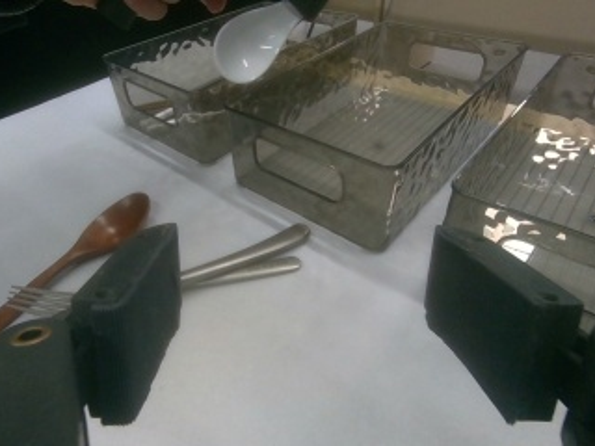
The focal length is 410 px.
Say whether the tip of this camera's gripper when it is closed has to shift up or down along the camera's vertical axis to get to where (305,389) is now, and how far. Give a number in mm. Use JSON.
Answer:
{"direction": "down", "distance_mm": 86}

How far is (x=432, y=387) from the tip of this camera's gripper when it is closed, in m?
0.158

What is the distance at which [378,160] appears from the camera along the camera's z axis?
1.262ft

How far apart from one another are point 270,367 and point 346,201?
12.2cm

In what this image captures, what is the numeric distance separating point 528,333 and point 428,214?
26.7cm

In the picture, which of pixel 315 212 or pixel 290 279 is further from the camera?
pixel 315 212

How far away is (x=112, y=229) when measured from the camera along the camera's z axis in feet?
0.985

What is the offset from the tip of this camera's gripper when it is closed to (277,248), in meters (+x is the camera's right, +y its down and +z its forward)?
(-0.015, 0.012, 0.183)

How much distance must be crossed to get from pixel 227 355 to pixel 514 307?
0.634 feet

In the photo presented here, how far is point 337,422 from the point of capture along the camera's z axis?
211 millimetres

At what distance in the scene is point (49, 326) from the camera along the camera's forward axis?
0.206ft

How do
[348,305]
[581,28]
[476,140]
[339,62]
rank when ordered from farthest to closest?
[581,28]
[339,62]
[476,140]
[348,305]

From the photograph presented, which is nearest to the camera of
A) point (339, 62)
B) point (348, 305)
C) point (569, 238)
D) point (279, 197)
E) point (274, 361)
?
point (569, 238)

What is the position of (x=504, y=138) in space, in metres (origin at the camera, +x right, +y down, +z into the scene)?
(0.146, -0.060, 0.297)

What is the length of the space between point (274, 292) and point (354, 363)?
0.230ft

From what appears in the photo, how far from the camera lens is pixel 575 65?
0.382 metres

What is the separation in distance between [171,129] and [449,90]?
30.2cm

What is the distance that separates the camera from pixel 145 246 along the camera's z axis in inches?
3.23

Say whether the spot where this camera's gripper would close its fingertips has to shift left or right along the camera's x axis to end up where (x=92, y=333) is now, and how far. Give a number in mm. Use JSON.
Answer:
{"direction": "left", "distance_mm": 33}

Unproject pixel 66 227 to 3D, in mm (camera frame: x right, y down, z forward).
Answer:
(-194, 4, 324)

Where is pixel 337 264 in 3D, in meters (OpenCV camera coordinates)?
(0.028, 0.030, 0.292)

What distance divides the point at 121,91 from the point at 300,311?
0.308 m

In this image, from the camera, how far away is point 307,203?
31.5cm

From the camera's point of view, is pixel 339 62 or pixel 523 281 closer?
pixel 523 281

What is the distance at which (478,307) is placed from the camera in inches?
3.37

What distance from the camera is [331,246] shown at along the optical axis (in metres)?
0.305

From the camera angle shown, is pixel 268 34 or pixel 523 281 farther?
pixel 268 34
